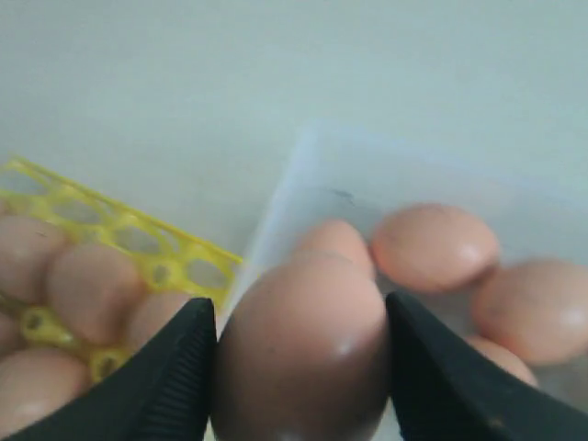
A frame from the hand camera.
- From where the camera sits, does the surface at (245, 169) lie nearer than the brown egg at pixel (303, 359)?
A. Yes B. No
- B. No
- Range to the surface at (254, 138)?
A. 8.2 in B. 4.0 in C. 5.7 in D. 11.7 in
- D. 11.7 in
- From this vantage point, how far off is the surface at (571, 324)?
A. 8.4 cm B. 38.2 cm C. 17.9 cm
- C. 17.9 cm
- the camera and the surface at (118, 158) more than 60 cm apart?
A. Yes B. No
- B. No
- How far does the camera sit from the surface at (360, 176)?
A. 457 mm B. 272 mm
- B. 272 mm
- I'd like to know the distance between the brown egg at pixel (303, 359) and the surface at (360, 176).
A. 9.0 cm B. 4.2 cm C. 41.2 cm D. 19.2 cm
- D. 19.2 cm
